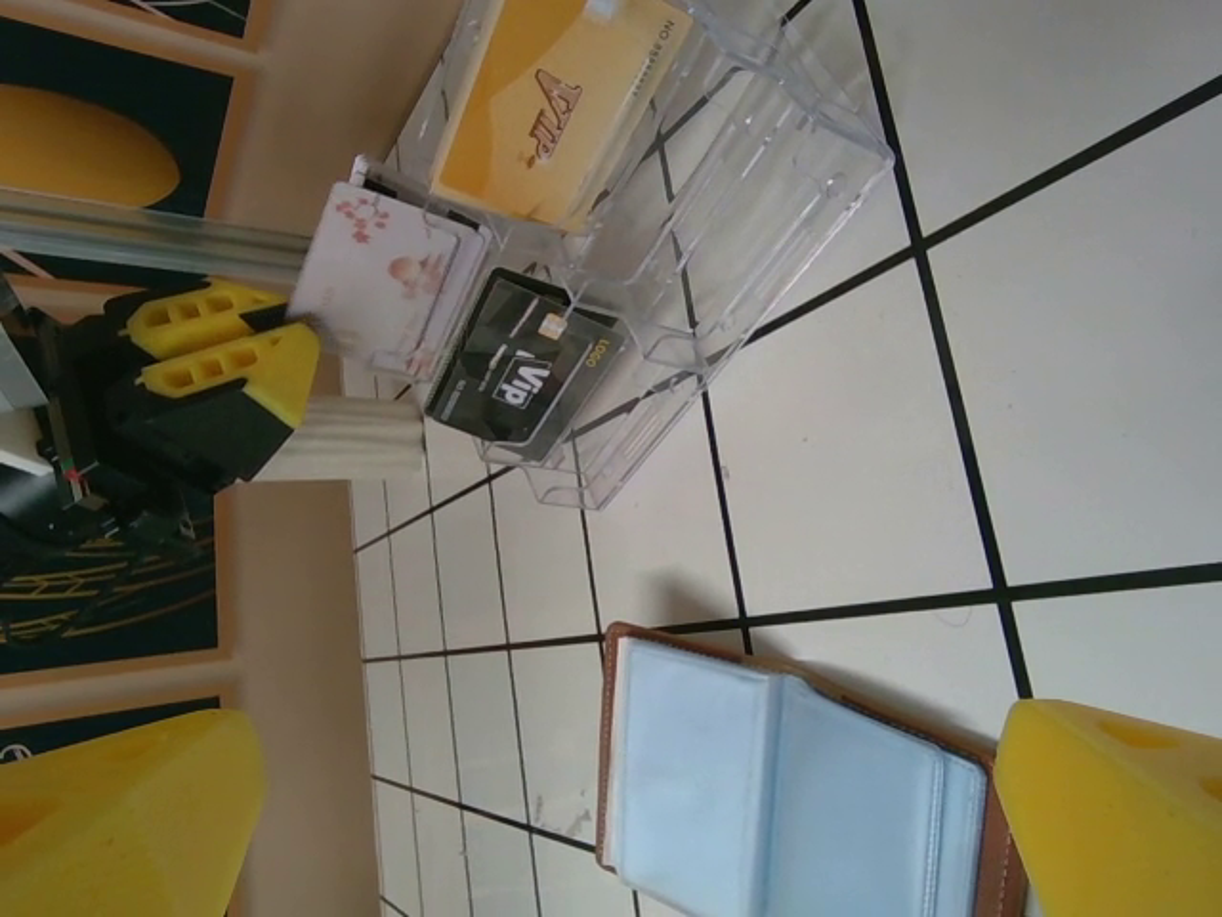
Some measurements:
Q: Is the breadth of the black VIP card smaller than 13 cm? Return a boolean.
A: true
